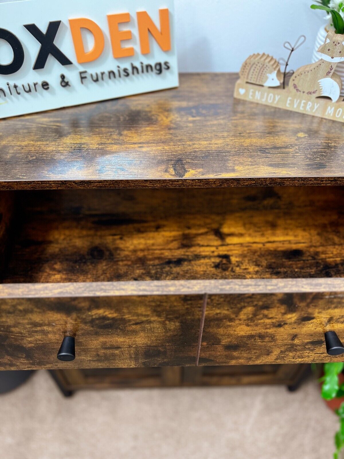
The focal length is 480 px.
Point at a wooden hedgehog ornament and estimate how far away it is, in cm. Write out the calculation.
Position in the image: (261, 71)
Edges: (242, 66), (282, 75)
Size in the image = √((282 - 242)² + (75 - 66)²) = 41 px
Physical size ≈ 6.7 cm
Distance = focal length × physical size / size in the image = 480 × 6.7 / 41 = 78.4 cm
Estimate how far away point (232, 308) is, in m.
0.619
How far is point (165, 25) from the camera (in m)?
0.758
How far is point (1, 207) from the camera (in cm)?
78.4
